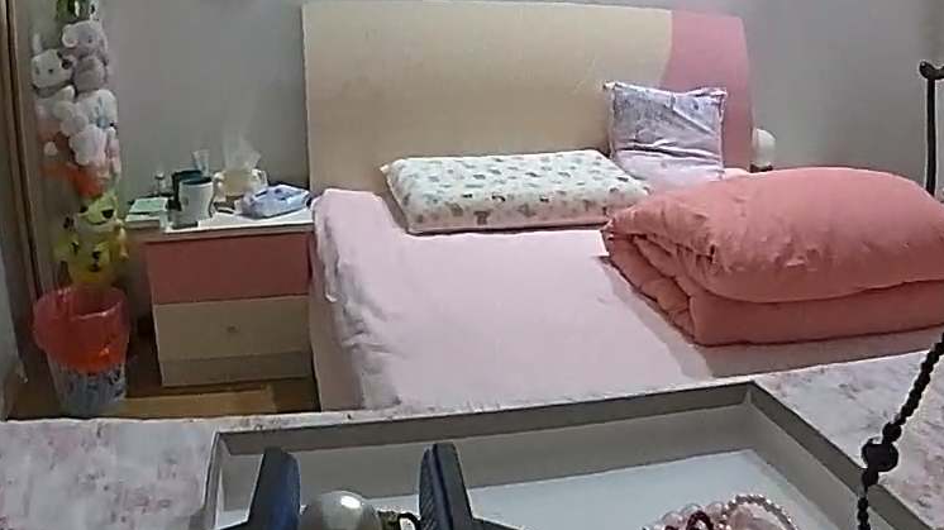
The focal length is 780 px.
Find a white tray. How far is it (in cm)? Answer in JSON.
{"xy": [583, 477], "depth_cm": 41.0}
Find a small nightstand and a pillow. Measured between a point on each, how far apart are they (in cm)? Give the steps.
Small nightstand: at (232, 282), depth ≈ 205.9 cm
Pillow: at (449, 191), depth ≈ 198.0 cm
Gap across the image ≈ 61.4 cm
Depth gap = 205.9 − 198.0 = 7.9 cm
Distance = √(gap across the image² + depth gap²) = √(61.4² + 7.9²) = 61.9 cm
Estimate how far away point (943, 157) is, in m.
2.201
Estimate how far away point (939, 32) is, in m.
2.463
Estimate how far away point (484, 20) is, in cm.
222.5
